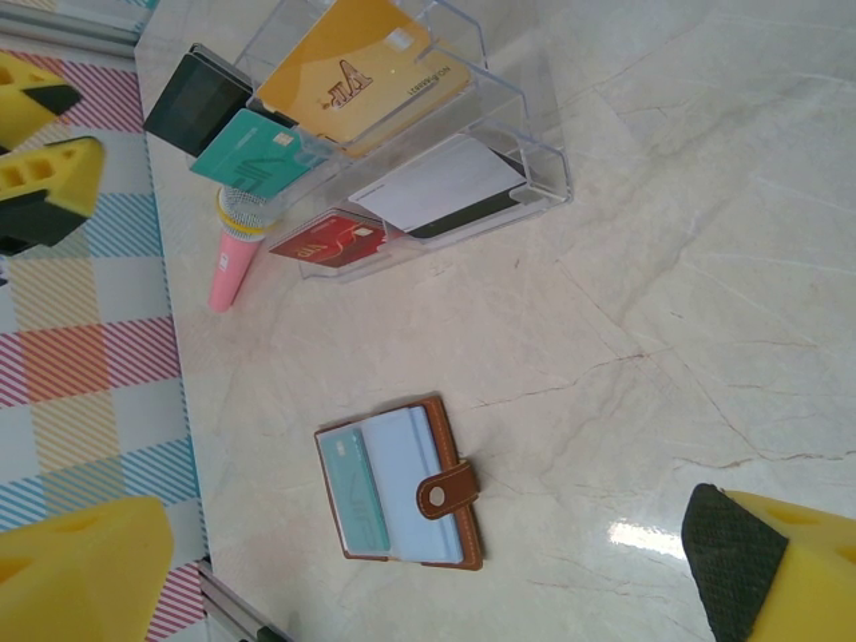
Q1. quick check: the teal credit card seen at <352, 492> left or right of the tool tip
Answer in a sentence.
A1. To center on the teal credit card seen at <352, 492>, the arm must translate left.

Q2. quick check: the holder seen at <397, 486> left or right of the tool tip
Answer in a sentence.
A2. To center on the holder seen at <397, 486>, the arm must translate left.

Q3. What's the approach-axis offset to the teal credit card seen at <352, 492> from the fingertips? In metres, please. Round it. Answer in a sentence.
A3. The approach depth from the fingertips to the teal credit card seen at <352, 492> is about 0.22 m.

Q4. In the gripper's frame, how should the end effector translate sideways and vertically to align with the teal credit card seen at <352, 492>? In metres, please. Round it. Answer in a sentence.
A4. In the tool frame, pointing the fingers straight at the teal credit card seen at <352, 492> calls for a shift of 0.05 m to the left and 0.21 m down.

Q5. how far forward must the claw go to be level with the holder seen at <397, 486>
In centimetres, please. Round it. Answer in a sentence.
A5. Looking down the gripper's axis, the fingertips are behind the holder seen at <397, 486> by 19 cm.

